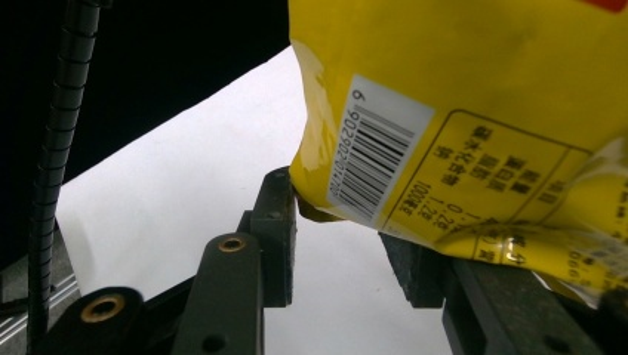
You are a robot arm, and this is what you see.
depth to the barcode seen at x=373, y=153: 6.1 cm
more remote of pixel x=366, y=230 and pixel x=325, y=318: Pixel x=366, y=230
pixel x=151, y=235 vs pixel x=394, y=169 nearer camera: Pixel x=394, y=169
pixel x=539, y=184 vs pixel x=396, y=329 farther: Pixel x=396, y=329
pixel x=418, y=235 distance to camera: 6.9 cm
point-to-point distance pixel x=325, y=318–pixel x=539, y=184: 18.5 cm
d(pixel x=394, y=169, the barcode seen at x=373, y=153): 0.5 cm
